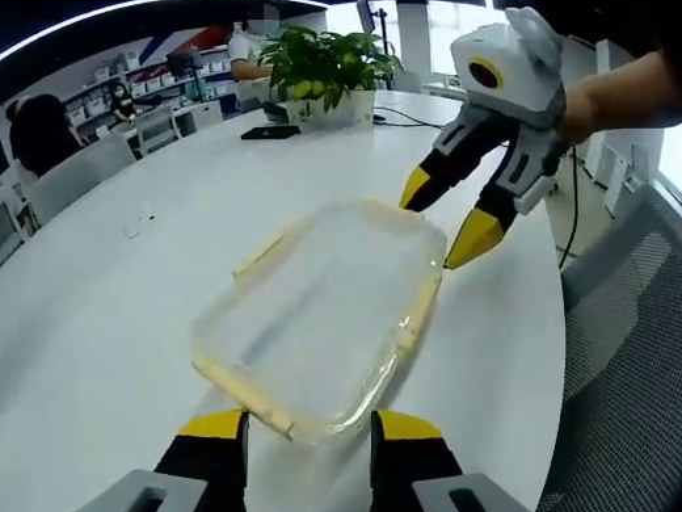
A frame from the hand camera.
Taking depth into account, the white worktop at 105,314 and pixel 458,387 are 36 centimeters apart.
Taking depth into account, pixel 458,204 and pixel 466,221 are 23 centimeters apart.
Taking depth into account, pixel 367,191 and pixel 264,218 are 16 centimeters apart.
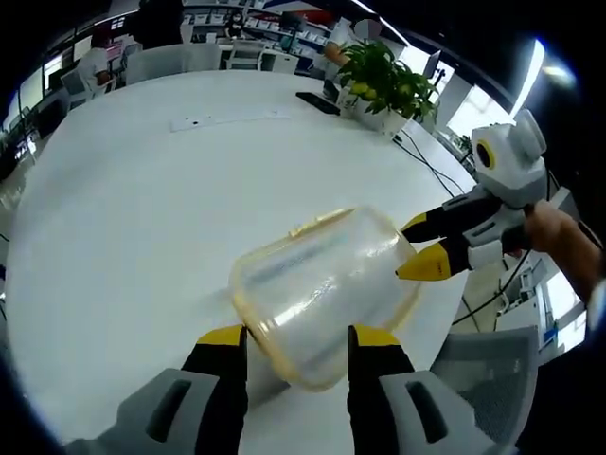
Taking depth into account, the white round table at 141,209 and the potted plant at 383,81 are 71 centimeters apart.
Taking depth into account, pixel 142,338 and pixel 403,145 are 89 centimeters apart.
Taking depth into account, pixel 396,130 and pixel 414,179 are 23 centimeters apart.
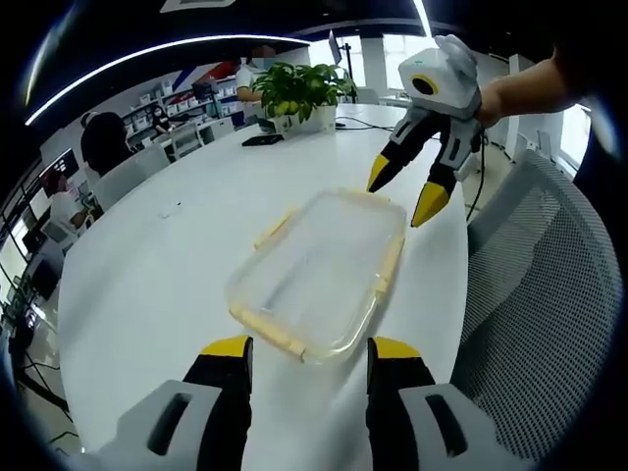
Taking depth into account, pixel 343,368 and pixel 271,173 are 45 centimeters apart.
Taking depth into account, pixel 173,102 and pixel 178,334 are 621 centimeters apart.
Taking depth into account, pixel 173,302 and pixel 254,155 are 54 centimeters apart.
